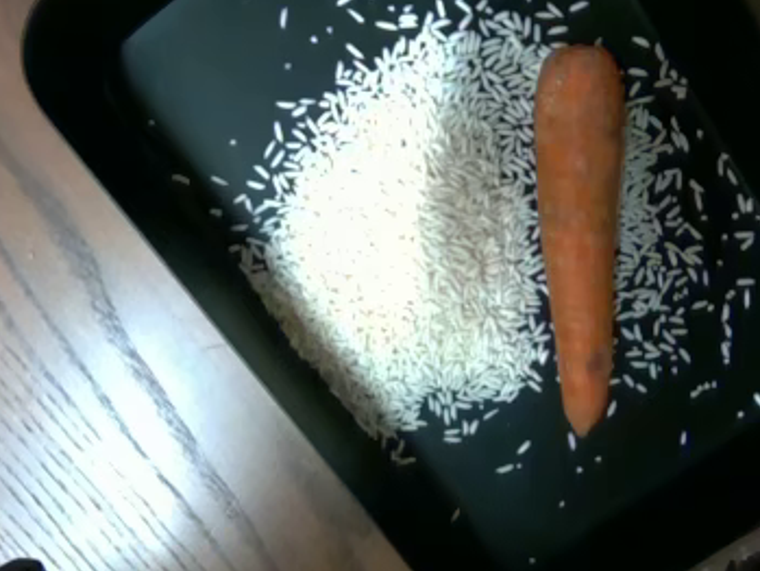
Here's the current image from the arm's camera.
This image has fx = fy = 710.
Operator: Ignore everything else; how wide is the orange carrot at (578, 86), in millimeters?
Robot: 24 mm
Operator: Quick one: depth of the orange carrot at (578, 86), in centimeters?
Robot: 21.6 cm
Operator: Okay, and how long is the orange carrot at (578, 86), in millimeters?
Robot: 135 mm
